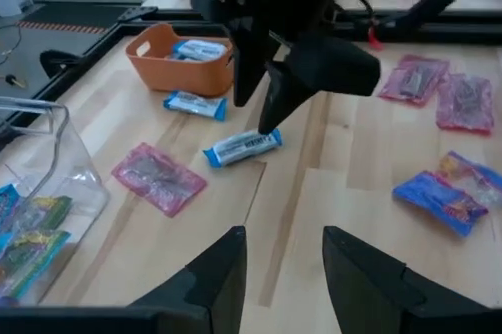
After a quarter turn clockwise, is the pink packet located at (x=156, y=178) below or above the red packet located at (x=465, y=106)? Format: JSON
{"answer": "above"}
If this photo were printed and then turned round through a full circle, which side would the red packet located at (x=465, y=106) be on, left or right? Format: JSON
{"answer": "right"}
